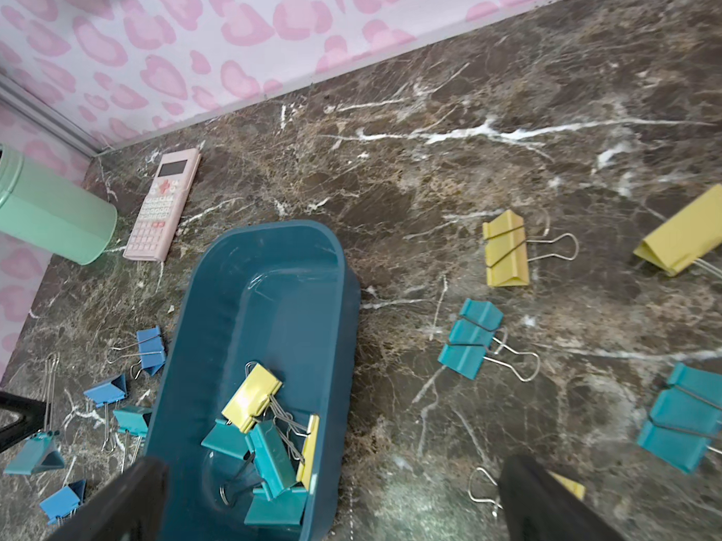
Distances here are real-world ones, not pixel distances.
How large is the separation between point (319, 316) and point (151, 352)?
21.4cm

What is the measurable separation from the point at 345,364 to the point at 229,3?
0.429 m

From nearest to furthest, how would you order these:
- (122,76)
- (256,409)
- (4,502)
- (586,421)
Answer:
1. (586,421)
2. (256,409)
3. (4,502)
4. (122,76)

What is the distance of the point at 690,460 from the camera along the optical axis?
193 mm

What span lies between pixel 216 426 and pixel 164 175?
360 mm

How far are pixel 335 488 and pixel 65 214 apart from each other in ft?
1.689

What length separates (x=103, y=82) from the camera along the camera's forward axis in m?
0.542

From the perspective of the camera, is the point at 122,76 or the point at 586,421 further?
the point at 122,76

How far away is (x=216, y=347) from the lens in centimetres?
33.2

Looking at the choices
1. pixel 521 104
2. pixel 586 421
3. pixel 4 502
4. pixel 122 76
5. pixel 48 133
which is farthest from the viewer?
pixel 48 133

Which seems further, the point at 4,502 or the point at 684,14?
the point at 4,502

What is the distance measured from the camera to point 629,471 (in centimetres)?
21.6

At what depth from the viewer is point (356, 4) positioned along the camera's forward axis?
0.411 m

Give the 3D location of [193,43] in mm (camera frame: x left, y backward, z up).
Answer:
(233, -469, 293)

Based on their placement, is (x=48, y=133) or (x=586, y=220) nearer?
(x=586, y=220)

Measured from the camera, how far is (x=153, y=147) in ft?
1.883

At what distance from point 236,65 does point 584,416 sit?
1.796 ft

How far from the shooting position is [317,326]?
32.4 cm

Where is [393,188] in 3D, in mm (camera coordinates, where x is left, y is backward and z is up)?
(-30, -349, 74)

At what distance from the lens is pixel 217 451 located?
0.313 meters

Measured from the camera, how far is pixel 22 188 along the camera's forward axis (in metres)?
0.419

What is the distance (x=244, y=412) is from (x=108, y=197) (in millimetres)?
502

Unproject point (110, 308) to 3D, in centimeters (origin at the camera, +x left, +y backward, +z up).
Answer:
(35.8, -46.5, -5.0)
